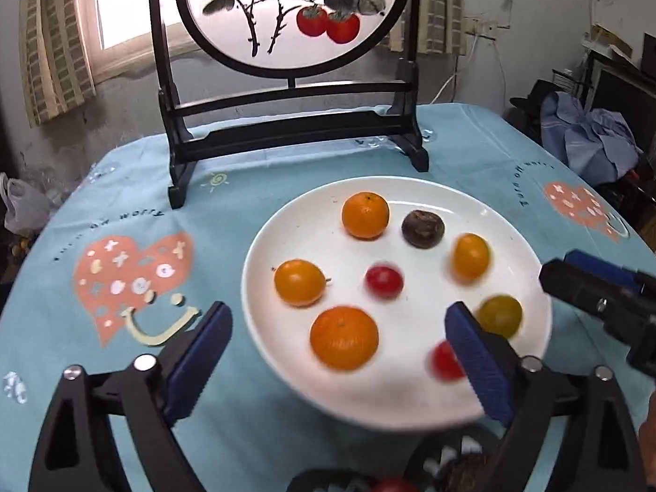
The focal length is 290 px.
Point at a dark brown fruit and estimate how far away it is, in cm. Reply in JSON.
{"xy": [423, 229], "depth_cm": 26.0}
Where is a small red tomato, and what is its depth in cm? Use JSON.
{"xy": [385, 281], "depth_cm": 21.2}
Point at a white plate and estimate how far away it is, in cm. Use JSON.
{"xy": [488, 230], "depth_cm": 27.1}
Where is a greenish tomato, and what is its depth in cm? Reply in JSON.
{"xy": [501, 315], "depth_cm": 17.4}
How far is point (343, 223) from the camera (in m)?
0.274
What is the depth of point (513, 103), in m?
1.011
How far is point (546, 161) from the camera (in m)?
0.404
